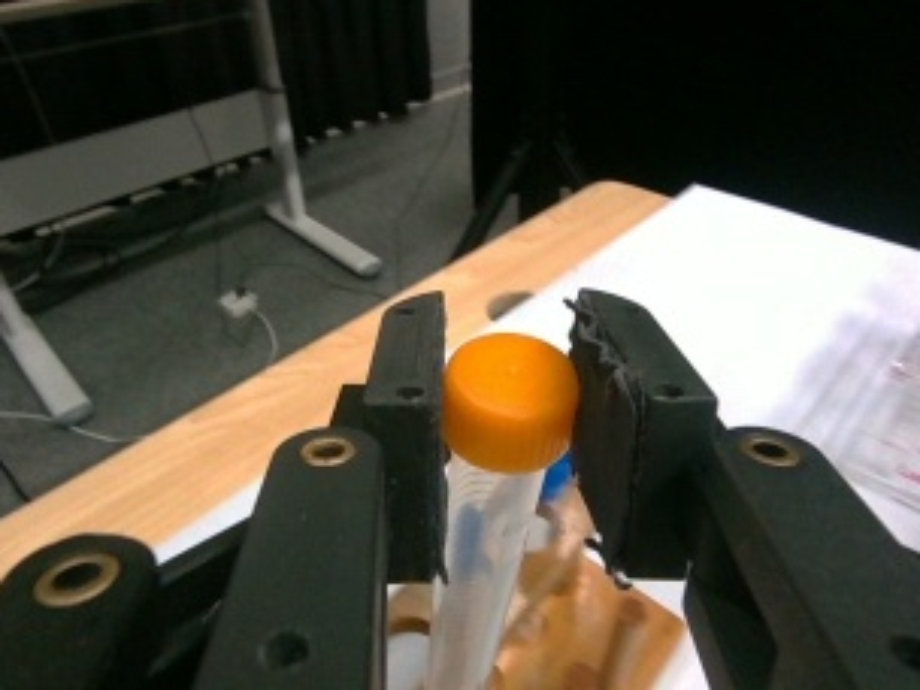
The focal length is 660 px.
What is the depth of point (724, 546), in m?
0.069
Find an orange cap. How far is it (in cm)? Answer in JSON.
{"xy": [506, 376], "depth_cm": 8.7}
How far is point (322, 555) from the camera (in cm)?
5.6
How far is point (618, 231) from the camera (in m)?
0.599
